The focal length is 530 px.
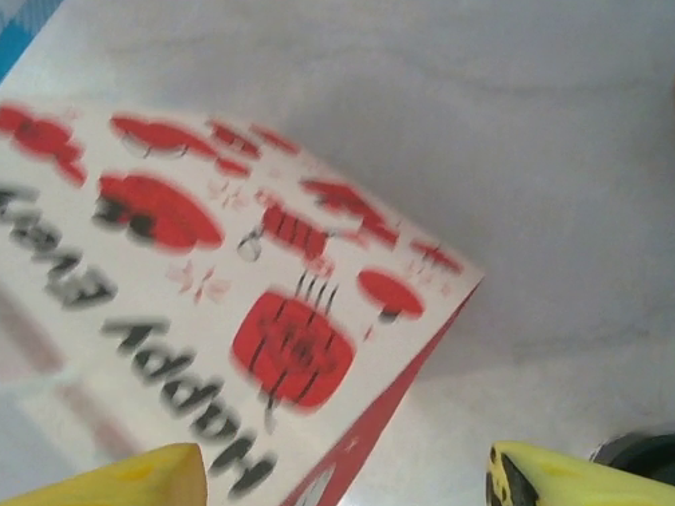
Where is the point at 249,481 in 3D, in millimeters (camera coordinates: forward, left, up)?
(135, 23, -60)

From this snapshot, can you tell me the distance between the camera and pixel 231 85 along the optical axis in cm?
48.7

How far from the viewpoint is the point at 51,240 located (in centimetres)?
17.5

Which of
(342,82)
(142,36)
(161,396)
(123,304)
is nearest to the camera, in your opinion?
(161,396)

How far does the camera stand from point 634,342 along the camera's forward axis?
1.207 feet

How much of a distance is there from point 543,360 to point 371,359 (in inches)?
8.78

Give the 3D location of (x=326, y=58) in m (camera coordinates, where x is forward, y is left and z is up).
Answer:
(0.468, 0.010, 0.171)

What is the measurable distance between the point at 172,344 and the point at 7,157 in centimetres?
10.6

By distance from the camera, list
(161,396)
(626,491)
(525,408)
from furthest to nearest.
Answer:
(525,408)
(161,396)
(626,491)

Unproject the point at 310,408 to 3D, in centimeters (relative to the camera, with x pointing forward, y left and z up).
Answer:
(16.7, 0.9, -5.0)

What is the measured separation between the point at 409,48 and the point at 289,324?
0.33m

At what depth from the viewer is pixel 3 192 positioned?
18.3 centimetres

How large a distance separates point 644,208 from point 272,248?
0.29m

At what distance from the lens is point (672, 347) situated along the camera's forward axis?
0.36 meters

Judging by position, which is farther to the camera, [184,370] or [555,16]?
[555,16]

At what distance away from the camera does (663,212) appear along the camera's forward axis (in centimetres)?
37.8

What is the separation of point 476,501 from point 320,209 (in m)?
0.24

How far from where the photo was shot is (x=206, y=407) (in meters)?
0.15

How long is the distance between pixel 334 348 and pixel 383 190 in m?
0.25

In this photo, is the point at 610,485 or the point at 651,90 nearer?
the point at 610,485

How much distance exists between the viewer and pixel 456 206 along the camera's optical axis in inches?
16.38

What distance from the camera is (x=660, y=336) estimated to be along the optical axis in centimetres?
36.4
